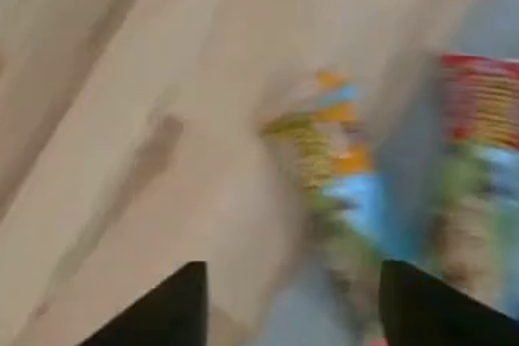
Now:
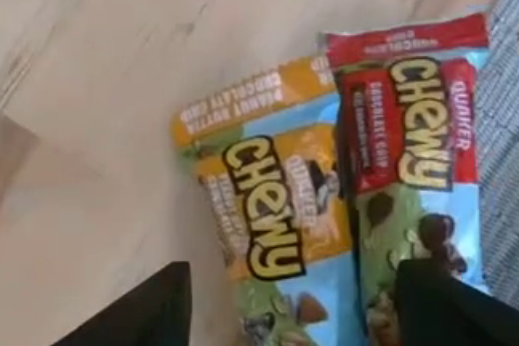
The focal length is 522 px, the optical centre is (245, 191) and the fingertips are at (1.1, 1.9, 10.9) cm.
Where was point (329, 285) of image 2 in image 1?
[361, 189]
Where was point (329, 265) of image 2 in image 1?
[359, 178]
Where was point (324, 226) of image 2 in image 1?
[353, 158]
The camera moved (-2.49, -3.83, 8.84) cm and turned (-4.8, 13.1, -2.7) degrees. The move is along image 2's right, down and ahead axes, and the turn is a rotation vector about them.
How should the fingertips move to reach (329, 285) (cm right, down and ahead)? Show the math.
Match in image 1: (361, 189)
Lens distortion: small
Without the rotation = (361, 189) rotated by (4.8, -13.1, 2.7) degrees = (241, 148)
Shift in y = 148 − 285 = -137 px
Pixels from centre = 148 − 191 = -43 px
Depth = (focal length × move down − pixels from centre × move ahead) ÷ shift = (522 × (-3.83) − (-43) × 8.84) ÷ (-137) = (-1999.26 − (-380.12)) ÷ (-137) = -1619.14 ÷ (-137) = 11.8 cm
Right of the camera = (x − centre x) × depth ÷ focal length = (329 − 245) × 11.8 ÷ 522 = 1.9 cm
Down from the camera = (y − centre y) × depth ÷ focal length = (285 − 191) × 11.8 ÷ 522 = 2.1 cm
From the fingertips = (right, down, depth) − fingertips = (1.9, 2.1, 11.8) − (1.1, 1.9, 10.9) = (0.8, 0.2, 0.9) cm
Would closing now pinch that exact spot? maybe
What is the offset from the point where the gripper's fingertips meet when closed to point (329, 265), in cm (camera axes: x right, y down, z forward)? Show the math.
Match in image 1: (359, 178)
Lens distortion: small
Without the rotation = (359, 178) rotated by (4.8, -13.1, 2.7) degrees = (240, 137)
Shift in y = 137 − 265 = -128 px
Pixels from centre = 137 − 191 = -54 px
Depth = (focal length × move down − pixels from centre × move ahead) ÷ shift = (522 × (-3.83) − (-54) × 8.84) ÷ (-128) = (-1999.26 − (-477.36)) ÷ (-128) = -1521.9 ÷ (-128) = 11.9 cm
Right of the camera = (x − centre x) × depth ÷ focal length = (329 − 245) × 11.9 ÷ 522 = 1.9 cm
Down from the camera = (y − centre y) × depth ÷ focal length = (265 − 191) × 11.9 ÷ 522 = 1.7 cm
From the fingertips = (right, down, depth) − fingertips = (1.9, 1.7, 11.9) − (1.1, 1.9, 10.9) = (0.8, -0.2, 1.0) cm
Would closing now pinch that exact spot? maybe
